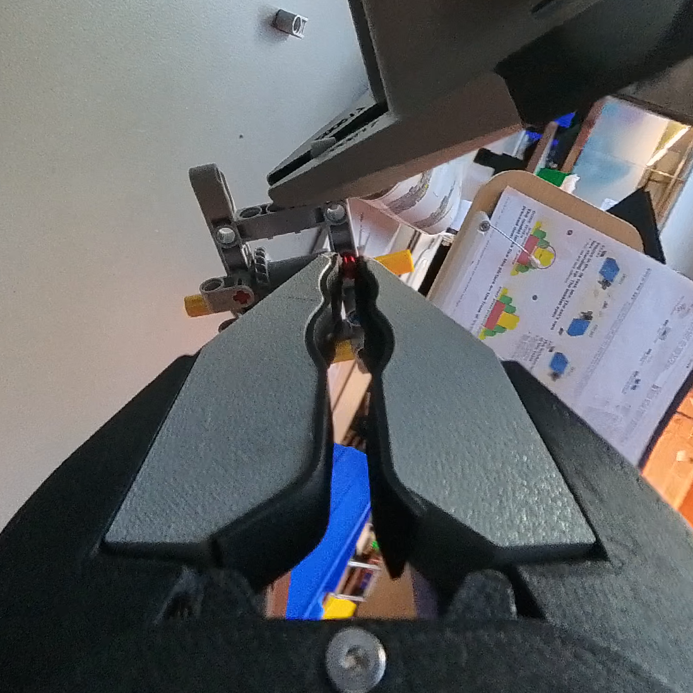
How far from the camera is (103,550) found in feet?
0.216

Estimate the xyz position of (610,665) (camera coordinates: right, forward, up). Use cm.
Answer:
(2.6, 5.2, -3.1)

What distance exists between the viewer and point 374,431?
0.279 ft

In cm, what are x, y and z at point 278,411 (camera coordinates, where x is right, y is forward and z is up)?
(-1.1, 8.5, -1.0)

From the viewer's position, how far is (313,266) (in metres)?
0.124

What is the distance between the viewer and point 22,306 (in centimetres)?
15.6

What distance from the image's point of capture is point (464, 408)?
8.6 centimetres

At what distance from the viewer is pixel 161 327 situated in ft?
0.750

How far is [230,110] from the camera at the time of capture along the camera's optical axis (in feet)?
0.652

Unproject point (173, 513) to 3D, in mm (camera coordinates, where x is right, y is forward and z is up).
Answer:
(-23, 70, -22)

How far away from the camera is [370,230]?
42.4cm

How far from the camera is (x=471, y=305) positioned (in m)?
0.603
